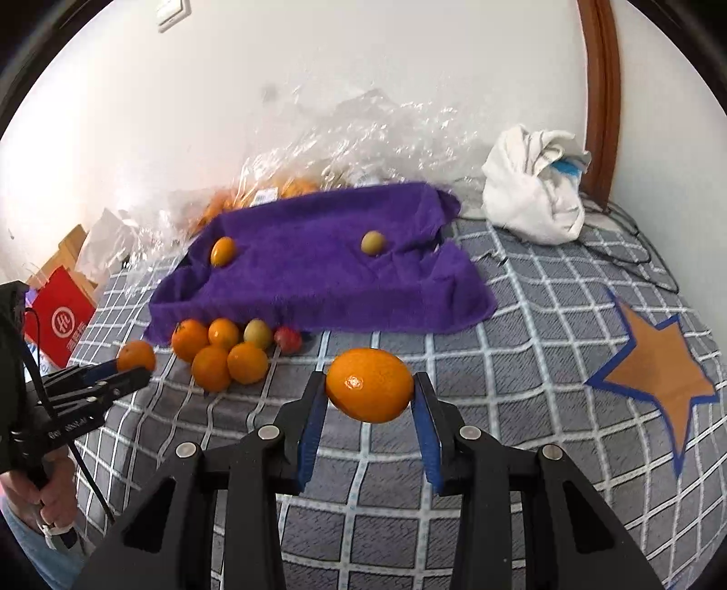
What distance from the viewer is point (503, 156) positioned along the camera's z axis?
0.278 m

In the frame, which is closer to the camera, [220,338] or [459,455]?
[459,455]

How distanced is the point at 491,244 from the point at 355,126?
12.23 inches

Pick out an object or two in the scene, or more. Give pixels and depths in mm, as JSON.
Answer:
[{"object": "small yellow-green fruit", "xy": [373, 242], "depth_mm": 285}, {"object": "purple towel", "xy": [317, 277], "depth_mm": 284}, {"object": "small orange", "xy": [223, 251], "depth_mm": 323}]

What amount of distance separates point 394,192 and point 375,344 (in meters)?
0.221

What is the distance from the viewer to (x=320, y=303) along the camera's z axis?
0.223 m

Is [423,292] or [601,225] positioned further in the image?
[601,225]

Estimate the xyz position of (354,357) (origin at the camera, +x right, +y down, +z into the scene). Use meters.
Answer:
(-0.006, 0.020, 0.112)

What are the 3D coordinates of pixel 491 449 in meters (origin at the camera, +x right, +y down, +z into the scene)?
(0.035, 0.040, 0.067)

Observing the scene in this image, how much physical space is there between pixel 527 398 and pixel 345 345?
147 millimetres

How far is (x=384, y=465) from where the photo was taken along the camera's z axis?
0.503 ft

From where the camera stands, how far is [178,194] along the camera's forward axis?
1.352ft

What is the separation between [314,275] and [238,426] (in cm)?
16.7

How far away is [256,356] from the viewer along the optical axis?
205 millimetres

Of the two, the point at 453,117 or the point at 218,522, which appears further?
the point at 453,117

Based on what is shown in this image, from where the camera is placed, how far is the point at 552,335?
19.1 centimetres

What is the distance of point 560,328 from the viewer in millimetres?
194

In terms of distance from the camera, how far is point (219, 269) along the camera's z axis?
330 mm
